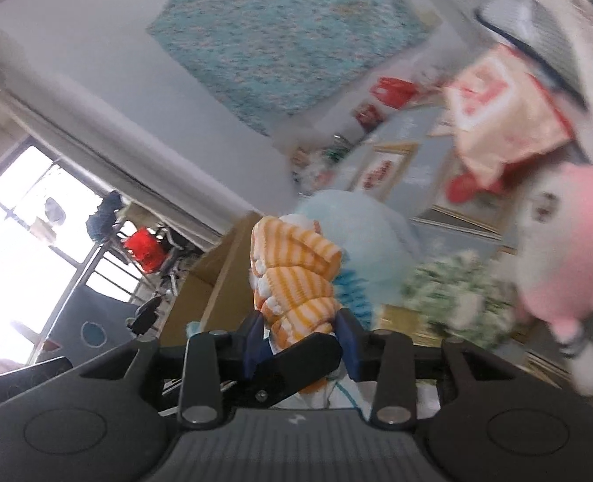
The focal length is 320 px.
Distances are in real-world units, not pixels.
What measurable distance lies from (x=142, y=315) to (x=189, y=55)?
1784mm

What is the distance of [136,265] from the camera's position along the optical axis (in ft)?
8.325

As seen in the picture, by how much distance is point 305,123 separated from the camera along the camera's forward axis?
1996 millimetres

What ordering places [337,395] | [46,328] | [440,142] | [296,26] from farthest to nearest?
[46,328]
[296,26]
[440,142]
[337,395]

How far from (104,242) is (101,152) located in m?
1.142

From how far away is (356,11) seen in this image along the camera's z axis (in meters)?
1.401

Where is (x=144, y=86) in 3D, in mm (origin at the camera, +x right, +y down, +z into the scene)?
(-904, -917, 1655)

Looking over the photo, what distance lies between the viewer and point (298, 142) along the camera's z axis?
2.110 meters

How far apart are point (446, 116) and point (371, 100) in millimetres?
1483

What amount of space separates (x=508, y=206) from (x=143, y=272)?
2.740m

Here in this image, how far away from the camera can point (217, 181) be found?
1762 millimetres

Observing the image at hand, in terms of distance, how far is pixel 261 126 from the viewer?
2.082m

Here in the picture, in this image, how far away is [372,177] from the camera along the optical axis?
1.797 feet

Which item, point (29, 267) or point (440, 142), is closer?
point (440, 142)

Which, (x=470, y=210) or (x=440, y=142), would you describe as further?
(x=440, y=142)

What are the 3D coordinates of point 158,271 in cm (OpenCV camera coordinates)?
(-104.6, 23.1, 235.5)

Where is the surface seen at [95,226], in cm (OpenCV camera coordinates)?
(-154.2, -11.1, 220.1)

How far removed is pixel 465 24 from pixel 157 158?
184.8cm

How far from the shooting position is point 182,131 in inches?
68.10

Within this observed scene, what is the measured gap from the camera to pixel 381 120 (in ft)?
6.110

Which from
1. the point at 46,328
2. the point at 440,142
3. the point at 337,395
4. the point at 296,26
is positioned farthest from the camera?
the point at 46,328

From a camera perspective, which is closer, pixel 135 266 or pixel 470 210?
pixel 470 210

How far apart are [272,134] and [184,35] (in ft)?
2.944
